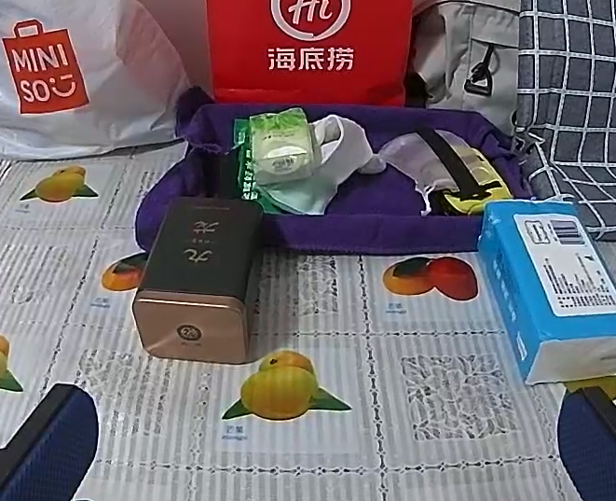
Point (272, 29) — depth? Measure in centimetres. Roughly 59.3 centimetres.
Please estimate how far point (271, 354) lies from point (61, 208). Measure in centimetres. ~28.4 centimetres
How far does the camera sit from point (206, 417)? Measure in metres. 0.381 metres.
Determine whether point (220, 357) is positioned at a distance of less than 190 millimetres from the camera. Nope.
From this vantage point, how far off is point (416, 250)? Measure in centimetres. It's roughly 50.7 centimetres from the lens.
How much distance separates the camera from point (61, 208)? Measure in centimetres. 55.1 centimetres from the camera.
